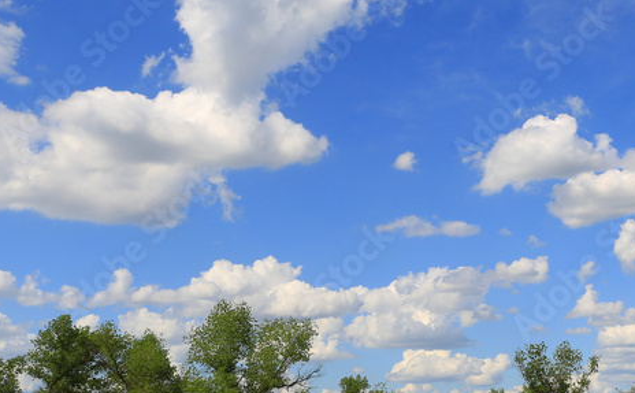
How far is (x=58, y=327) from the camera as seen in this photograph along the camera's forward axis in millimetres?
54852

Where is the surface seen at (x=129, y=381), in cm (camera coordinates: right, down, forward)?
(-1404, 1442, 5302)

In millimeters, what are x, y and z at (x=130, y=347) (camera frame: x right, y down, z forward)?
(-14457, 12283, 55393)

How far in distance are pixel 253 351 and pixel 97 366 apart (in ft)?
48.4

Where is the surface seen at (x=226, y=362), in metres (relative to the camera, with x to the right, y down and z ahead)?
(-6.23, 11.97, 48.11)

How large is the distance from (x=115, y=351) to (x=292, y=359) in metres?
15.7

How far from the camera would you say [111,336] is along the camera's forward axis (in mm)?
55144

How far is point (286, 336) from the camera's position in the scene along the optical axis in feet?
156

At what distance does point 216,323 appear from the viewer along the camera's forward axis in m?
48.8

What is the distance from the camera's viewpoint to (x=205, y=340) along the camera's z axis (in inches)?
1917

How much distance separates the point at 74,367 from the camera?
5494 cm

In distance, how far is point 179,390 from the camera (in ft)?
169

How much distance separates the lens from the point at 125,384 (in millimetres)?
54037

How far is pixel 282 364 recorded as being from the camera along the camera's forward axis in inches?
1864
